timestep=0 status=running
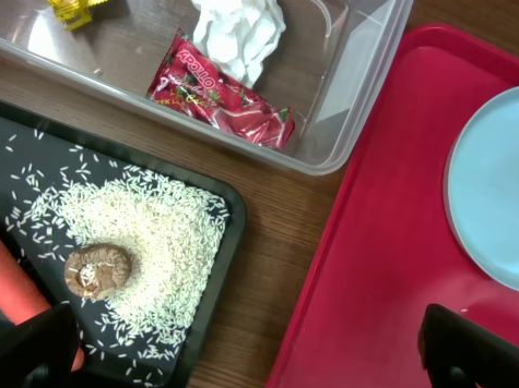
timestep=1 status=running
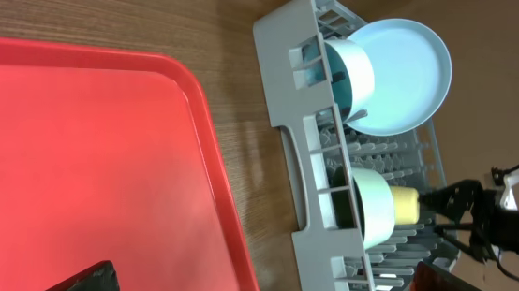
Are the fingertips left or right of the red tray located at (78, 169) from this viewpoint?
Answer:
Right.
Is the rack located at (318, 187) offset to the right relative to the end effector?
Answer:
Yes.
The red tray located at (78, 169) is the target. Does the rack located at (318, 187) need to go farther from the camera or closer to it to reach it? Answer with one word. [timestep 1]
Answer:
Closer.
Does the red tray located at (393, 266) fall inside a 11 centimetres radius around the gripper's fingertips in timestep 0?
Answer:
No.
